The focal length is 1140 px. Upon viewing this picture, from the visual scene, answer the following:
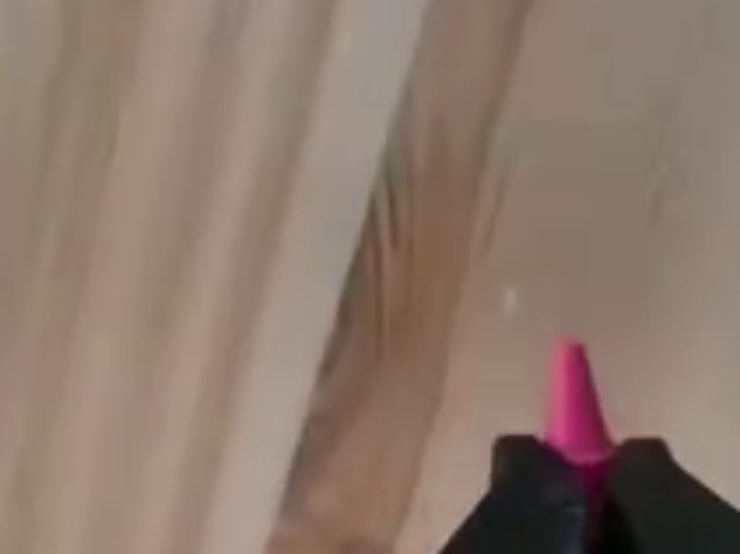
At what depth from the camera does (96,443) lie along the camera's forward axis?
14.1 centimetres

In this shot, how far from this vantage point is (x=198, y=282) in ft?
0.44

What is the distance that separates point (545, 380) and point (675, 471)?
0.117 feet

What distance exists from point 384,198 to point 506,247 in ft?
0.05

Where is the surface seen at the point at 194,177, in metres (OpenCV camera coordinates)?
(-0.019, -0.011, 0.131)

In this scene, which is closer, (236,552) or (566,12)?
(566,12)

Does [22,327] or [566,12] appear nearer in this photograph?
[566,12]

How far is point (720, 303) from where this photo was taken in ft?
0.40

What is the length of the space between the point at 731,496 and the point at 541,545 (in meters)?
0.06

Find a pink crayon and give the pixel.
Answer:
(576, 411)

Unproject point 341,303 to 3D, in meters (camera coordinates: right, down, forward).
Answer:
(-0.003, 0.003, 0.131)

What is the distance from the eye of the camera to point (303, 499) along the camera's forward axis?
0.453 feet

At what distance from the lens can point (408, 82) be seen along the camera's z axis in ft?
0.41

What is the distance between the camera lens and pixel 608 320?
126mm

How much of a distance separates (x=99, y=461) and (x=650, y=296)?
0.07 meters

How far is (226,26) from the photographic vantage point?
0.413 ft

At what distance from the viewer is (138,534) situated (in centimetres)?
14.3
